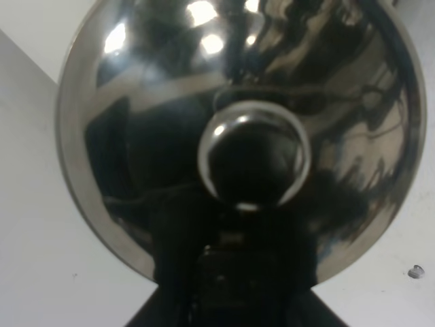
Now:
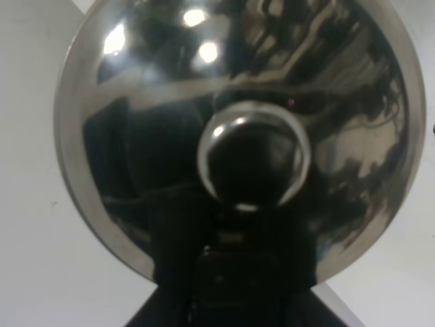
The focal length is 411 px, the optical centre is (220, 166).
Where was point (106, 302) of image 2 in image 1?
out of view
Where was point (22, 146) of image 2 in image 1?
[54, 226]
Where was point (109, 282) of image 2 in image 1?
out of view
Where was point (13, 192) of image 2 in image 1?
[46, 264]
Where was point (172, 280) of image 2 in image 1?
on the gripper
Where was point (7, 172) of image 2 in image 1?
[42, 248]
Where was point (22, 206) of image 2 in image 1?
[54, 275]
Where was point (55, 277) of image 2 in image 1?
out of view
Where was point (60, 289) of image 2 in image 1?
out of view
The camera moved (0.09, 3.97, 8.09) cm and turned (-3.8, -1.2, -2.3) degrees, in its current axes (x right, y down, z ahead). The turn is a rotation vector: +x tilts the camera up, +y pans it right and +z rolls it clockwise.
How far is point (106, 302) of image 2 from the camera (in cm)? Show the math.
Same point in image 1: out of view, so can't triangulate
Depth ≈ 36.3 cm
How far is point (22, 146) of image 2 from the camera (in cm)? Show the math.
Same point in image 1: (54, 226)
Lens distortion: small
With the camera's turn undone = (54, 226) rotated by (3.8, 1.2, 2.3) degrees = (63, 192)
Shift in y = 192 - 146 = 46 px
Pixels from centre = 192 - 166 = 26 px
Depth = (focal length × move down - pixels from centre × move ahead) / shift = (411 × 3.97 - 26 × 8.09) / 46 = (1631.67 - 210.34) / 46 = 1421.33 / 46 = 30.9 cm
